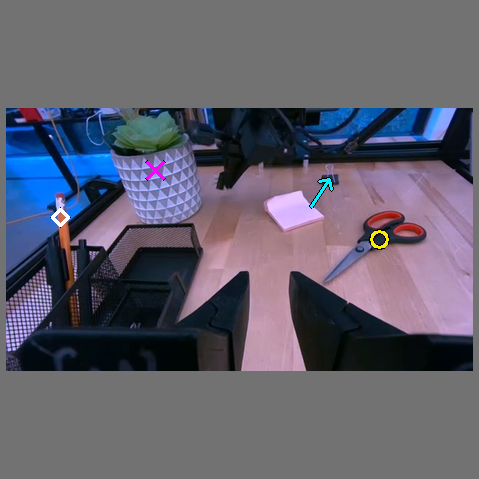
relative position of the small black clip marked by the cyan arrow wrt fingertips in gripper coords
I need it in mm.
Getting the fingertips onto the small black clip marked by the cyan arrow requires moving 168 mm right, 12 mm up and 401 mm forward.
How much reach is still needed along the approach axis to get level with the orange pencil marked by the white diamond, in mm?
Along the gripper's pointing direction, the orange pencil marked by the white diamond lies ahead of the fingertips by 115 mm.
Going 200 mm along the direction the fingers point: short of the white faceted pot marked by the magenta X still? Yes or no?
Yes.
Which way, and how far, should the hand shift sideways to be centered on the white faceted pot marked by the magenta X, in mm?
Relative to the jaws, the side-to-side position of the white faceted pot marked by the magenta X is 140 mm left.
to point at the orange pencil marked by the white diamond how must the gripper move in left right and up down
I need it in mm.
Centering the claw on the orange pencil marked by the white diamond means moving it 179 mm left and 2 mm up.
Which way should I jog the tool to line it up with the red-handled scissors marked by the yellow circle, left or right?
Compared with the jaws, the red-handled scissors marked by the yellow circle is off to the right.
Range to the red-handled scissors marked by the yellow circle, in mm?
In camera coordinates, the red-handled scissors marked by the yellow circle has a depth of 328 mm.
